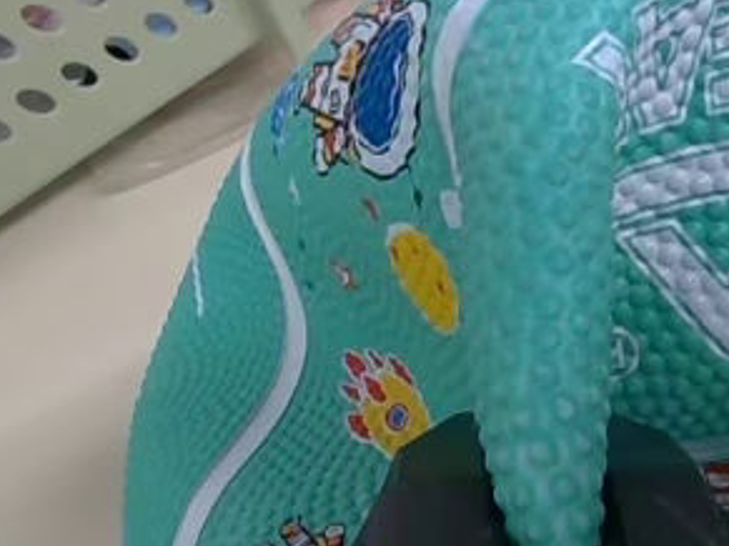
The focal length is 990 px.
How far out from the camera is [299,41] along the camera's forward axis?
1.339ft

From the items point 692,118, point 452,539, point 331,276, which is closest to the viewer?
point 452,539

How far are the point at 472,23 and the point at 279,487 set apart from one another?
0.065m

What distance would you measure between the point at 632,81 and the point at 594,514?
0.041 meters

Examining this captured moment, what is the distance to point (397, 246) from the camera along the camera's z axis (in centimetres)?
11.0

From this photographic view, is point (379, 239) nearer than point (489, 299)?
No

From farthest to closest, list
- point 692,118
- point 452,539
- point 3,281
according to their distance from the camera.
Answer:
point 3,281
point 692,118
point 452,539

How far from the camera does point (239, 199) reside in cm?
14.3

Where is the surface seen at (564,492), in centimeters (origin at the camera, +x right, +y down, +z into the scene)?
(1.4, 1.5, 6.8)

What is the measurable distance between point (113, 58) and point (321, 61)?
252 millimetres

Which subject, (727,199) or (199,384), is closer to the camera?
(727,199)

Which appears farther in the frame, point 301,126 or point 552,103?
point 301,126

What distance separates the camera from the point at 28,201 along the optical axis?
14.22 inches

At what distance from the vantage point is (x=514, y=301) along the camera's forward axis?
2.90 inches

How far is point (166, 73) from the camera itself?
0.378 m

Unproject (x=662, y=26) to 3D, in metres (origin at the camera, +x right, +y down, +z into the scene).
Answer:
(0.028, -0.023, 0.093)

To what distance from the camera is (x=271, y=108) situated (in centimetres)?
13.7

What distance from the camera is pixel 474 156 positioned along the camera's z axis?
83 millimetres

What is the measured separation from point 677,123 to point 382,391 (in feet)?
0.150

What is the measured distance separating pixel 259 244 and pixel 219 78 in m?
0.281

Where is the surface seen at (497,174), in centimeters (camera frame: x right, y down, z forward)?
(1.1, -0.8, 8.0)

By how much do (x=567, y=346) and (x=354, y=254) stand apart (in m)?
0.051

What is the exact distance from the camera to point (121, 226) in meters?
0.346
